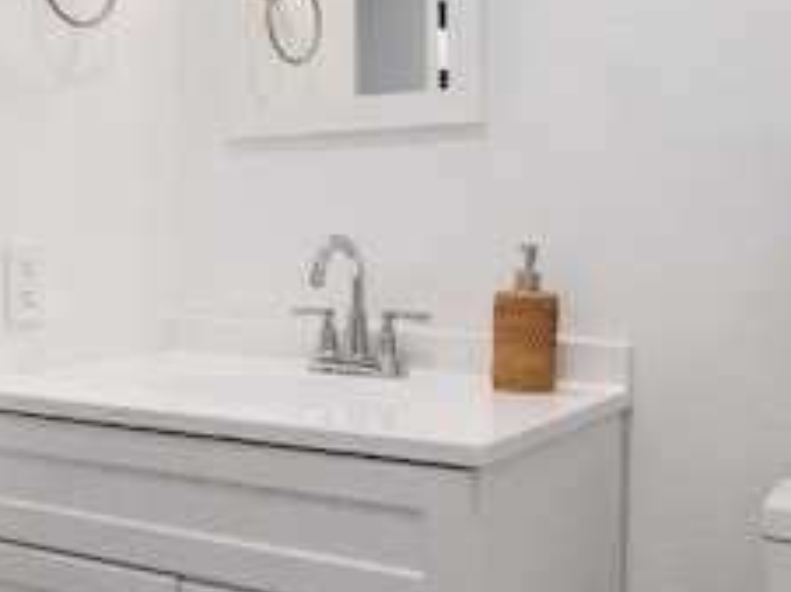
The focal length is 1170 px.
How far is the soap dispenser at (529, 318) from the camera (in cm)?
160.9
